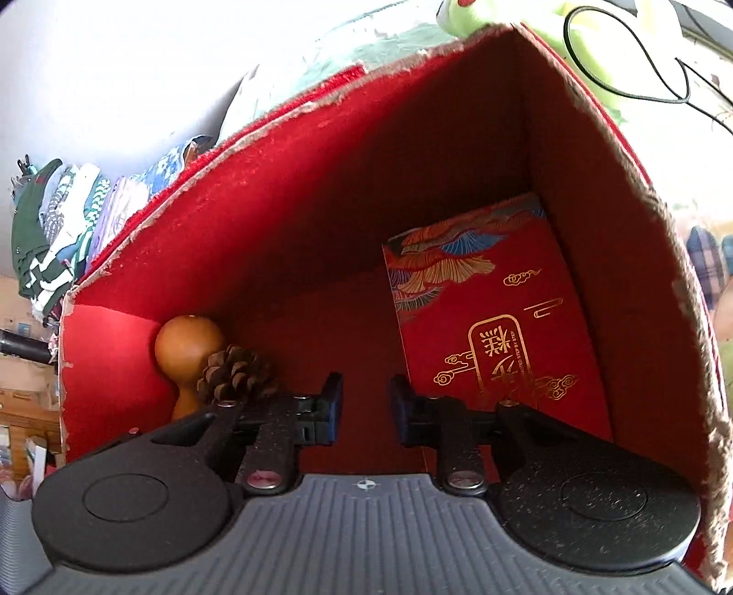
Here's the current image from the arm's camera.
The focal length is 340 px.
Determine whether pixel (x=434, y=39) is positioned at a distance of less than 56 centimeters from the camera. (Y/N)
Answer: Y
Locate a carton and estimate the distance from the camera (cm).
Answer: (x=495, y=321), 13.9 centimeters
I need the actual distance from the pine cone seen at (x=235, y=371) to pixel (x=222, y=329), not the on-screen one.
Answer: 7.9 centimeters
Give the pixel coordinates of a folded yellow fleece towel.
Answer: I can't find the folded yellow fleece towel in this picture.
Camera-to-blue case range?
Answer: I don't see any blue case in this image.
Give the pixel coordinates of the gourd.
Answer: (x=187, y=343)
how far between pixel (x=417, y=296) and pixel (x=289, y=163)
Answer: 8.2 centimeters
